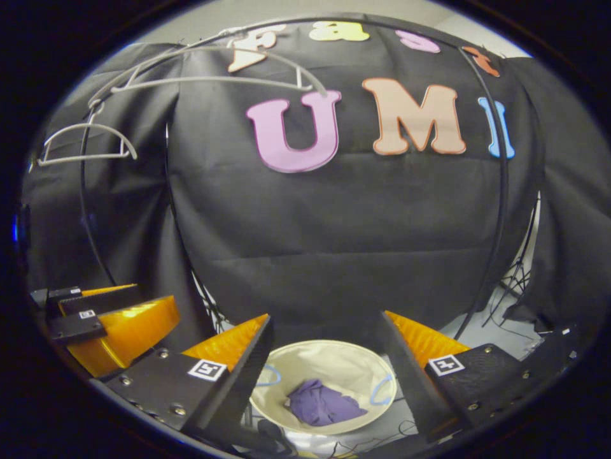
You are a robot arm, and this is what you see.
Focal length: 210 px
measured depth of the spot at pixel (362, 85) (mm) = 459
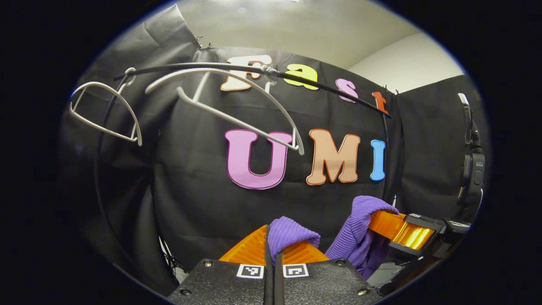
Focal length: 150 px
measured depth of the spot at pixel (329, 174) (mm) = 622
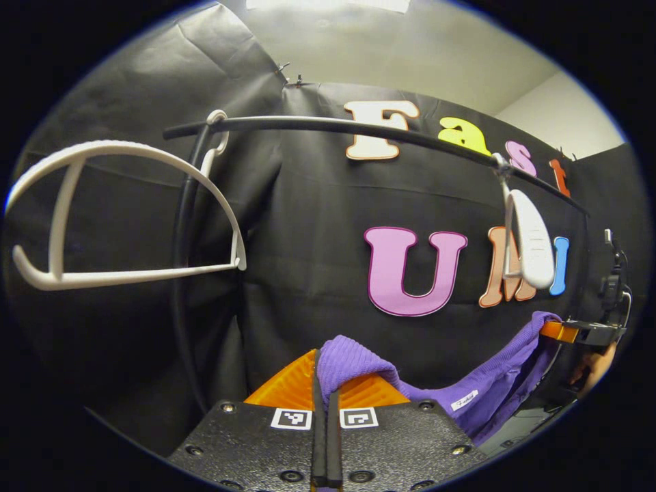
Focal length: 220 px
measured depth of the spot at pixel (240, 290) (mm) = 529
